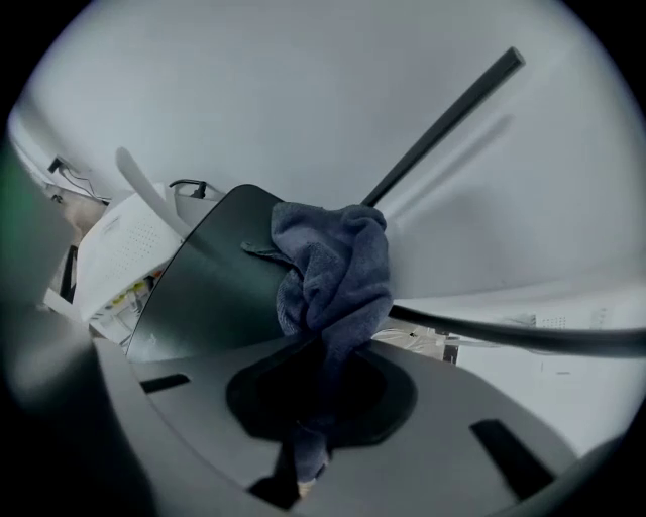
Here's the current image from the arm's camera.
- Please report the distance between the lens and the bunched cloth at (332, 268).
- 10.1 cm.
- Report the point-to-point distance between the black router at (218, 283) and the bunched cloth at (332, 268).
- 8.7 cm.
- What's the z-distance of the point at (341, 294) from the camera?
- 9.6 cm.
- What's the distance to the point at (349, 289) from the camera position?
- 9.5 cm.
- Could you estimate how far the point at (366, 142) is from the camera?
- 10.7 cm.
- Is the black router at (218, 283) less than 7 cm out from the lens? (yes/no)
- No.
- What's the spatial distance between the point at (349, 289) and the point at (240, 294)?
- 9.0 cm.
